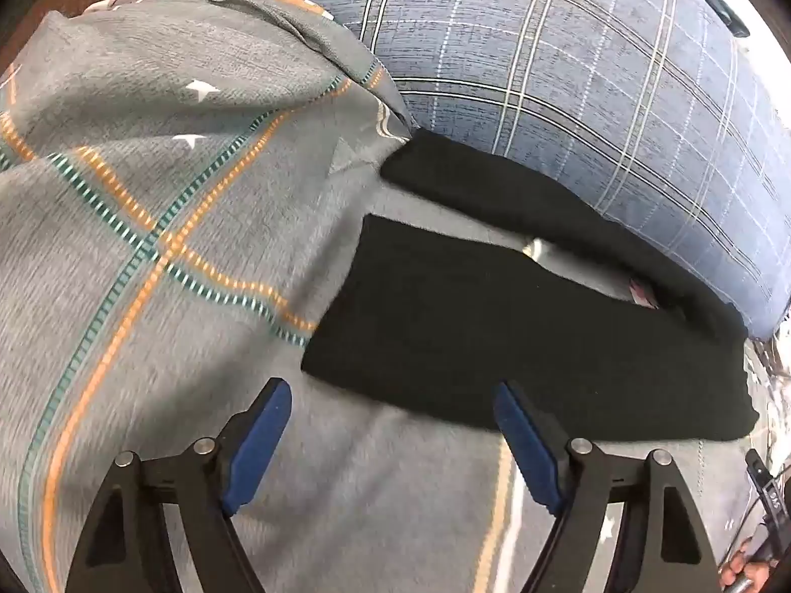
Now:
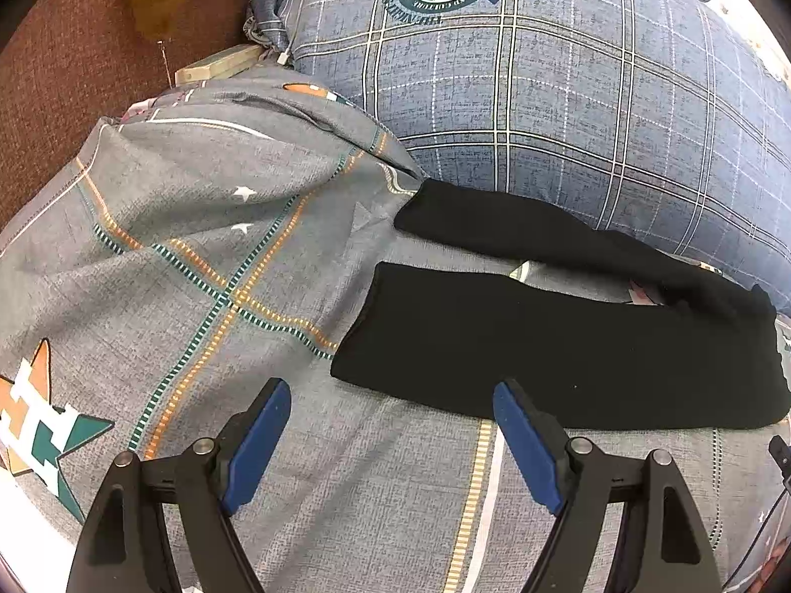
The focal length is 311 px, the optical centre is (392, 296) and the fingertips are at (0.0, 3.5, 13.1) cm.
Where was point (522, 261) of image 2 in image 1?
[530, 238]
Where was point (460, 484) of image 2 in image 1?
[477, 519]
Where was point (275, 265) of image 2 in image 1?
[229, 201]
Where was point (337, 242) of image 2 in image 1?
[312, 182]
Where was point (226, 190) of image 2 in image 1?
[176, 80]
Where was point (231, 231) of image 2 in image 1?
[171, 141]
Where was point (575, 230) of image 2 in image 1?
[585, 212]
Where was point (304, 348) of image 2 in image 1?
[268, 328]
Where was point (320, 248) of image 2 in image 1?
[291, 186]
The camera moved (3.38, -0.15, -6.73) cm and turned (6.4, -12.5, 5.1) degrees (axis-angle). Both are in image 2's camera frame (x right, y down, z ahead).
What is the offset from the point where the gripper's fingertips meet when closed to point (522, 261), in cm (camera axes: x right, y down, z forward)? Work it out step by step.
Same point in image 1: (530, 238)
Lens distortion: small
Corrected for the turn = (530, 238) rotated by (-6.4, 12.5, -5.1) degrees = (613, 252)
Disparity in x = 613 - 522 = 91 px
Pixels from centre = 613 - 392 = 221 px
Depth = (focal length * move right - pixels from centre * move ahead) / disparity = (311 * 3.38 - 221 * (-6.73)) / 91 = (1051.18 - (-1487.33)) / 91 = 2538.51 / 91 = 27.9 cm
Right of the camera: about 12.5 cm
Down from the camera: about -3.4 cm
Offset = (right, down, depth) - fingertips = (12.5, -3.4, 27.9) - (0.0, 3.5, 13.1) = (12.5, -6.9, 14.8) cm
Between the fingers? no
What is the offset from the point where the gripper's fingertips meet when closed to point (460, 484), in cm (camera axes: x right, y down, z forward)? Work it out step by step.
Same point in image 1: (477, 519)
Lens distortion: too large to triangulate
Depth: about 16.1 cm
Right of the camera: about 4.2 cm
Down from the camera: about 11.4 cm
Offset = (right, down, depth) - fingertips = (4.2, 11.4, 16.1) - (0.0, 3.5, 13.1) = (4.2, 7.9, 3.0) cm
Between the fingers? no
